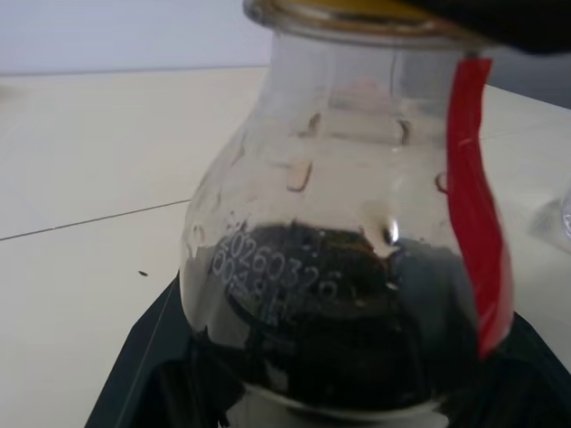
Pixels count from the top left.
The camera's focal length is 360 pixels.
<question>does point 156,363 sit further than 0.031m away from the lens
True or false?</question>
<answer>True</answer>
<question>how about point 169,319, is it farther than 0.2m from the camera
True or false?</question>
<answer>False</answer>
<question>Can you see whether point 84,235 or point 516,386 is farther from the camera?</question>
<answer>Probably point 84,235.</answer>
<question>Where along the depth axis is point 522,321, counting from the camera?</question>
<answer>Close to 0.074m.</answer>
